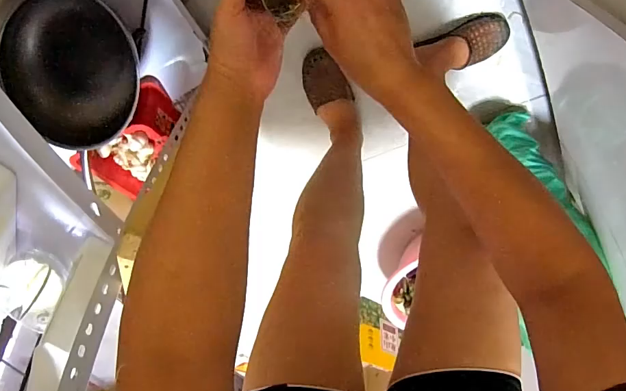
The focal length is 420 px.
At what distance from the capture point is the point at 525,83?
848mm

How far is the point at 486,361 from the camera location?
44.5cm

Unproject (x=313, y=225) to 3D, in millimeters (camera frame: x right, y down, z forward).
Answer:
(1, 45, 631)

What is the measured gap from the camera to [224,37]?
0.319 metres

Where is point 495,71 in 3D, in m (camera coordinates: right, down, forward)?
(0.403, -0.281, 0.847)

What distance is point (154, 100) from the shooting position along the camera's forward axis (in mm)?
766

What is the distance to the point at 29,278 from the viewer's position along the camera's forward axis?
45.2cm

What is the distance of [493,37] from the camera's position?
75.2cm

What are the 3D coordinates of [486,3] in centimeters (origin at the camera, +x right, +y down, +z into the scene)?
(34.6, -39.6, 74.1)

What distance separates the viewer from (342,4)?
312 mm

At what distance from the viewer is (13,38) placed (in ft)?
2.024

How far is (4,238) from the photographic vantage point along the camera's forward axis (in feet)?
1.323
